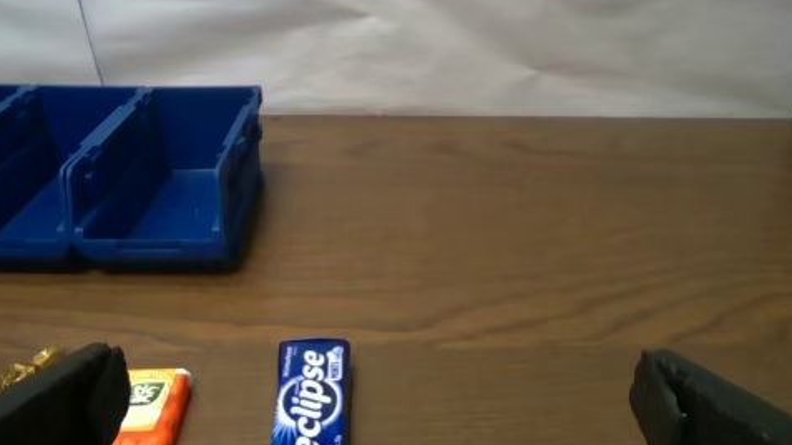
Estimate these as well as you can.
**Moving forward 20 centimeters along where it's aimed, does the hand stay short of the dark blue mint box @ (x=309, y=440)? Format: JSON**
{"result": false}

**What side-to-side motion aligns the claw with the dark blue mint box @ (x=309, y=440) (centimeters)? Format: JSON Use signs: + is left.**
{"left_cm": 3.7}

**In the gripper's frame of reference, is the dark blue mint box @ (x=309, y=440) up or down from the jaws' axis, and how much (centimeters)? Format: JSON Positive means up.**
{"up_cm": -14.7}

